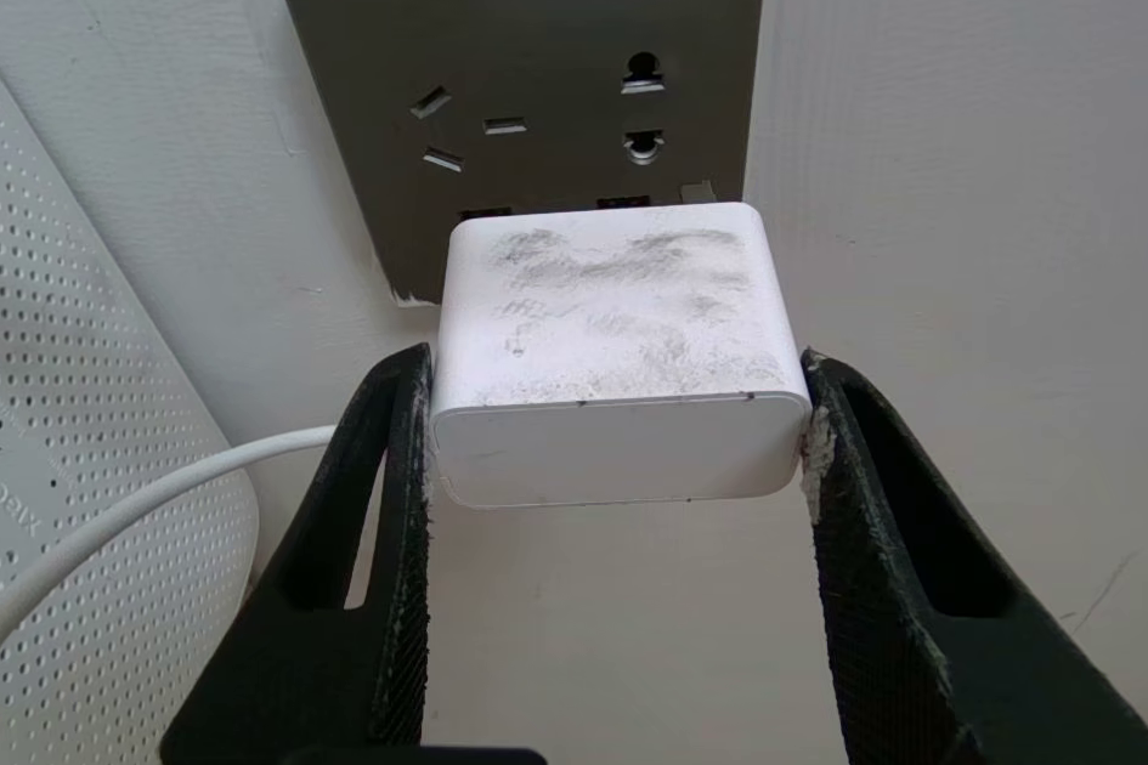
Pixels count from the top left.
Before I do anything, I need to know how wide the white adapter at column 620, row 384 is. Measure in centimetres. Format: JSON
=> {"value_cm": 6}
Depth reading at the wall socket at column 532, row 84? Measure in centimetres. Format: JSON
=> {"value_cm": 14}
